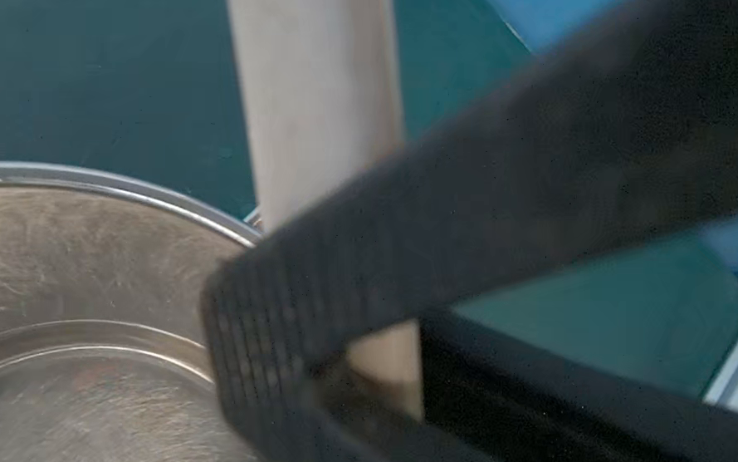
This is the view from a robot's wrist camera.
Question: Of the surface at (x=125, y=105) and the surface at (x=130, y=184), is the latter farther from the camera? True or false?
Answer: false

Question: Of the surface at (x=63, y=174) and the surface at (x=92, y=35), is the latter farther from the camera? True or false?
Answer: true

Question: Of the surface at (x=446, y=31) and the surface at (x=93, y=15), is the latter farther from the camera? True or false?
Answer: false

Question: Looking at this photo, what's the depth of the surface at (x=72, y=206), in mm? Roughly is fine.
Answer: 178

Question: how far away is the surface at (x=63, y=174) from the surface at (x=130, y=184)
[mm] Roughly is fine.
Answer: 19

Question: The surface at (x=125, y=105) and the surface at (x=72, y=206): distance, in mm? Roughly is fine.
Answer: 219

